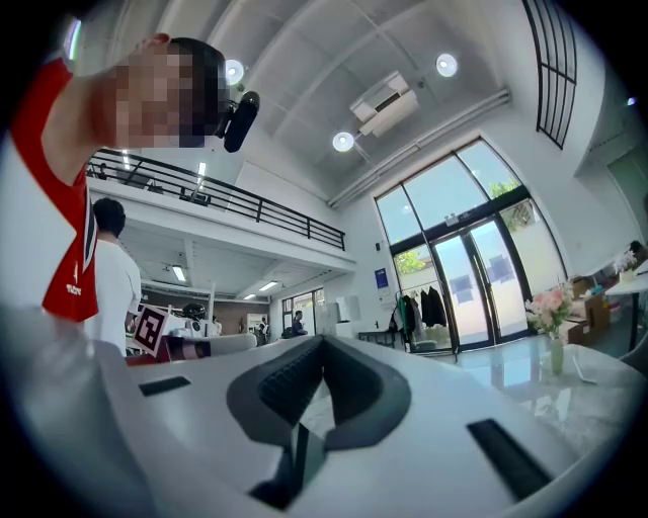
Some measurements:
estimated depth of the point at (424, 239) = 316 centimeters
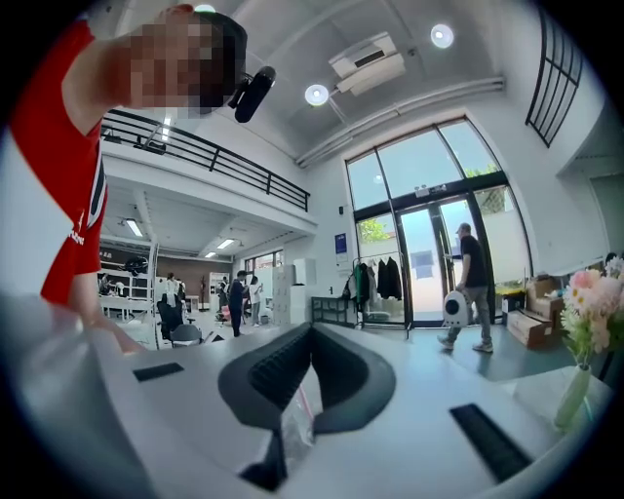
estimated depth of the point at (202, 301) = 542 centimeters
